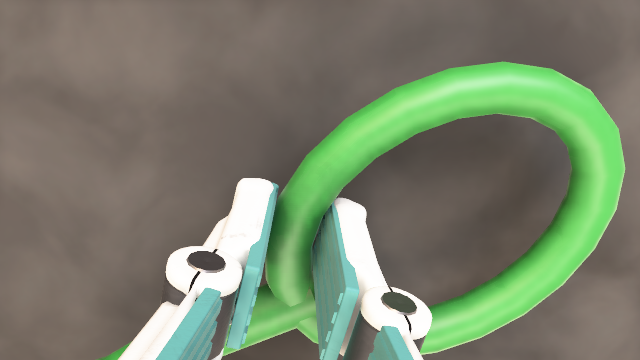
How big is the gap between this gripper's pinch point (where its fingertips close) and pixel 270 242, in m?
0.009

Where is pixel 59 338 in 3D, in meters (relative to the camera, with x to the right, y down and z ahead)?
(-0.106, 0.065, 0.223)

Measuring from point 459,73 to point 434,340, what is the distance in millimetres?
92

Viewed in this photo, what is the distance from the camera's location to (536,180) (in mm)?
209

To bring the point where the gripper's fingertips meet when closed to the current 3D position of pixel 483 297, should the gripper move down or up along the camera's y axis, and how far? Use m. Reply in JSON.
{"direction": "down", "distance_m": 0.021}

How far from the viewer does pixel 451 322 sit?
7.47 inches

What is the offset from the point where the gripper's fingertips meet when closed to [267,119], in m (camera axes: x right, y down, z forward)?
(-0.011, -0.042, 0.024)

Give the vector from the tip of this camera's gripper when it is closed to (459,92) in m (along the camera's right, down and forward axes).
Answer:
(0.049, -0.046, -0.012)

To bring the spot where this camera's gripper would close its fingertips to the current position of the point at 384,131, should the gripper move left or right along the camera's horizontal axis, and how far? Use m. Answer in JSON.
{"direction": "right", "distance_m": 0.027}

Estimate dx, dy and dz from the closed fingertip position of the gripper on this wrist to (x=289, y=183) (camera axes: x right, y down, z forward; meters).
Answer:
(-0.002, -0.019, 0.001)

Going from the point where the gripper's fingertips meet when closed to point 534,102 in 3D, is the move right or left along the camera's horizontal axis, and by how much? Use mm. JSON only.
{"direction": "right", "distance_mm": 72}

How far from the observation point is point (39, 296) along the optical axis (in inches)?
8.48

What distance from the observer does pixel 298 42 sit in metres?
0.186

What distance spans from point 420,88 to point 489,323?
0.086 meters

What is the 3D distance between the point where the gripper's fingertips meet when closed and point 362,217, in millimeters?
23

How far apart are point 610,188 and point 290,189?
102mm

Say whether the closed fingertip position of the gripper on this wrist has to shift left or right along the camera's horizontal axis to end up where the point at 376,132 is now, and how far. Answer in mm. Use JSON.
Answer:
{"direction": "right", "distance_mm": 25}

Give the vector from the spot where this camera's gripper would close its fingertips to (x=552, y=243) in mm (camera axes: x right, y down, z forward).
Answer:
(86, 1, 13)

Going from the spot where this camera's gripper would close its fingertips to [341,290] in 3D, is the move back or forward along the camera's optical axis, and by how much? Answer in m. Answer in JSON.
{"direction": "back", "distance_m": 0.038}

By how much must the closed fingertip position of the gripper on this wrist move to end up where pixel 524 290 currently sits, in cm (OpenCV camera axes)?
(7.8, 1.7, 1.5)
